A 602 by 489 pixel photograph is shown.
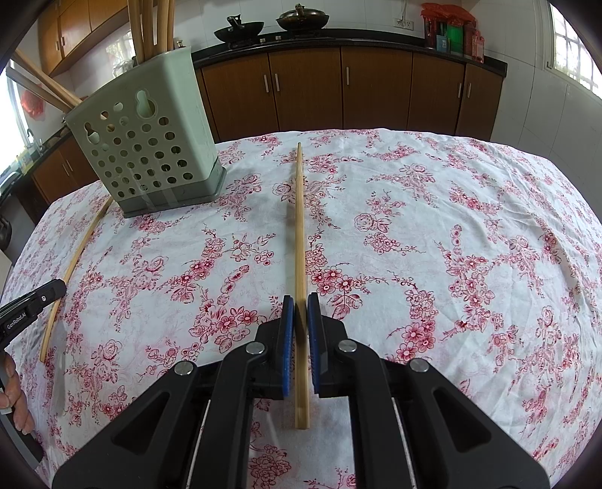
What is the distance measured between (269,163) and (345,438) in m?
0.250

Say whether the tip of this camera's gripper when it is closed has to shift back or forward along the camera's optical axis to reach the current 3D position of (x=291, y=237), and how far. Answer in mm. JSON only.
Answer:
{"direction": "forward", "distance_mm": 39}

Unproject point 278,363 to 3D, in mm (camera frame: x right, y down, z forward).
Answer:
(-7, 39, 68)

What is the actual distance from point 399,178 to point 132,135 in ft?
0.822

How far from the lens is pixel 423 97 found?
3.425 ft

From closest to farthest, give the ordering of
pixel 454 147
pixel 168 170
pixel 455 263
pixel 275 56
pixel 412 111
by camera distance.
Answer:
pixel 455 263, pixel 168 170, pixel 454 147, pixel 275 56, pixel 412 111

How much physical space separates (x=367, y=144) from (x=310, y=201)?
0.426ft

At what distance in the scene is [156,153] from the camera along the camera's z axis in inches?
6.39

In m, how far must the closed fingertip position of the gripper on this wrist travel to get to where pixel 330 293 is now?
0.020

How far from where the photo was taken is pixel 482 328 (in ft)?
0.342

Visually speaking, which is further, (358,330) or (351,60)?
(351,60)

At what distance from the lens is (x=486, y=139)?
1172 millimetres

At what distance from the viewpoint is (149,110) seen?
0.129 metres

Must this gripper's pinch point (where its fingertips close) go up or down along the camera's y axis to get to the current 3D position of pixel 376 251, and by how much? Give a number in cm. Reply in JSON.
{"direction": "up", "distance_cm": 3.2}

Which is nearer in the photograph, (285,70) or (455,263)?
(455,263)

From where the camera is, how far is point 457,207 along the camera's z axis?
17.8 centimetres

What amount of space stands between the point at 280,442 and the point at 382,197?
193mm

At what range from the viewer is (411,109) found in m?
1.113

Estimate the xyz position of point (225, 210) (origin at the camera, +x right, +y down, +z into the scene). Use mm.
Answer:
(-66, -30, 197)

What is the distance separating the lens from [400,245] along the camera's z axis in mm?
156

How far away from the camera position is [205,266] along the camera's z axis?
6.22 inches

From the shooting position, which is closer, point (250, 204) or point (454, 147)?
point (250, 204)

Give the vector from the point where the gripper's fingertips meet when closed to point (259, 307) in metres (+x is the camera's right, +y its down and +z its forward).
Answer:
(-0.026, 0.001, 0.005)

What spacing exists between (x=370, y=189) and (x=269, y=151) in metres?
0.131

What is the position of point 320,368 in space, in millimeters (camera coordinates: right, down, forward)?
(6, 40, 67)

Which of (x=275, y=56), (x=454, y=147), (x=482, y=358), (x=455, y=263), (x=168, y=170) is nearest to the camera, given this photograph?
(x=482, y=358)

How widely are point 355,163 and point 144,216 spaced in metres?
0.235
